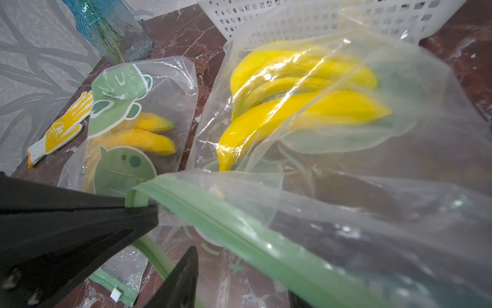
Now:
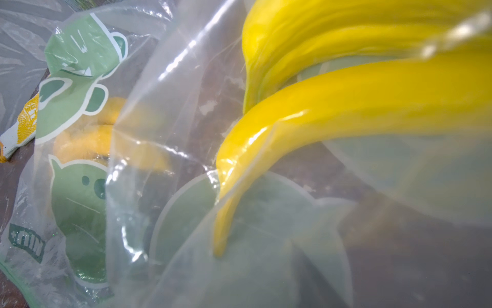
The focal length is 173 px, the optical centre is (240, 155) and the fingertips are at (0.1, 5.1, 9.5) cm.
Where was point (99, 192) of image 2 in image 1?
[132, 163]
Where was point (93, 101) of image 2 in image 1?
[131, 112]
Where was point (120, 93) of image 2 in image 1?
[146, 109]
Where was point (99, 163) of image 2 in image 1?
[133, 147]
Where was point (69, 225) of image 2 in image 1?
[106, 190]
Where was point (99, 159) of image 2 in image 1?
[133, 145]
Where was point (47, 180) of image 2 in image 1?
[94, 161]
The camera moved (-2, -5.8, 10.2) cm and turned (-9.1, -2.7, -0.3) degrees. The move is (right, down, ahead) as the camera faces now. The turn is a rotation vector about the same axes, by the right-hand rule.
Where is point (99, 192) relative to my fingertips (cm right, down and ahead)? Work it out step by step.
Match in image 1: (132, 163)
Lens distortion: small
Without the rotation = (132, 163) rotated by (9.1, 2.7, 0.3) degrees = (143, 135)
Parallax in y = 135 - 192 = -57 px
Pixels from centre = 135 - 155 = -20 px
Depth = (focal length * move down - pixels from centre * move ahead) / parallax = (173 * (-5.8) - (-20) * 10.2) / (-57) = (-1003.4 - (-204)) / (-57) = -799.4 / (-57) = 14.0 cm
Right of the camera ≈ -11.4 cm
Down from the camera ≈ 2.8 cm
Offset = (right, down, depth) - fingertips = (-11.4, 2.8, 14.0) - (0.1, 5.1, 9.5) = (-11.5, -2.3, 4.5) cm
If I closed now, would that point be between the fingertips? no
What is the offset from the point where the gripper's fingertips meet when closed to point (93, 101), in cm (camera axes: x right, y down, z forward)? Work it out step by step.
Match in image 1: (131, 112)
Lens distortion: small
Without the rotation = (131, 112) rotated by (9.1, 2.7, 0.3) degrees = (137, 83)
Parallax in x = 137 - 93 = 44 px
Pixels from centre = 137 - 240 = -103 px
Depth = (focal length * move right - pixels from centre * move ahead) / parallax = (173 * (-2) - (-103) * 10.2) / 44 = (-346 - (-1050.6)) / 44 = 704.6 / 44 = 16.0 cm
Right of the camera ≈ -13.6 cm
Down from the camera ≈ -4.7 cm
Offset = (right, down, depth) - fingertips = (-13.6, -4.7, 16.0) - (0.1, 5.1, 9.5) = (-13.7, -9.8, 6.5) cm
If I closed now, would that point be between the fingertips? no
